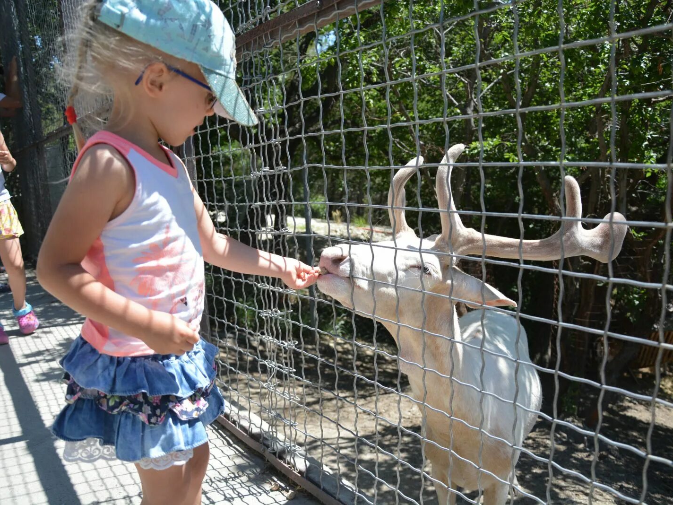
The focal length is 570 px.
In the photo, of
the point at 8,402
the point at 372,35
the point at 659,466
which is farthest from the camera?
the point at 372,35

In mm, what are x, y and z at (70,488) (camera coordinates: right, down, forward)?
(-1254, 1112, 2717)

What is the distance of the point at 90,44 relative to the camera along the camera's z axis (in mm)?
1577

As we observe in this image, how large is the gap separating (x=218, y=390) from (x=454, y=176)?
614 centimetres

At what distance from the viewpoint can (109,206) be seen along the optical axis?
4.81 feet

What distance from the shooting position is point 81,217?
142 centimetres

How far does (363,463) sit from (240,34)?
386 cm

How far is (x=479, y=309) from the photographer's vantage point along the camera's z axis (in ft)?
13.7

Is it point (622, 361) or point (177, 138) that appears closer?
point (177, 138)

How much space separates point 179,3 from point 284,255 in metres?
1.88

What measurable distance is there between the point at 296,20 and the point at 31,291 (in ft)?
19.6

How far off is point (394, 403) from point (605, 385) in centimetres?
547

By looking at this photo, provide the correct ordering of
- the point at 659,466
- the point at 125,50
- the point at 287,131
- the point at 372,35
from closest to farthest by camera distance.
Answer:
the point at 125,50 < the point at 287,131 < the point at 659,466 < the point at 372,35

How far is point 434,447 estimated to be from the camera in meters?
2.80

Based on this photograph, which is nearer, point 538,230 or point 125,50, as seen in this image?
point 125,50

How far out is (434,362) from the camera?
2.53 metres

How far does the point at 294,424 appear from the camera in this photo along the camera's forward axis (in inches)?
114

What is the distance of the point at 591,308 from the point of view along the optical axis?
6.48 metres

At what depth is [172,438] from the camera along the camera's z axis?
1.59 m

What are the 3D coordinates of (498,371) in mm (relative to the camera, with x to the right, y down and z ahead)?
(835, 614, 2919)

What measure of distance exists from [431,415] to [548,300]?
595 cm

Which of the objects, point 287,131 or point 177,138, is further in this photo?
point 287,131

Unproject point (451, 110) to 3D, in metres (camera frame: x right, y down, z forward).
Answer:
(1.40, -1.72, 6.92)
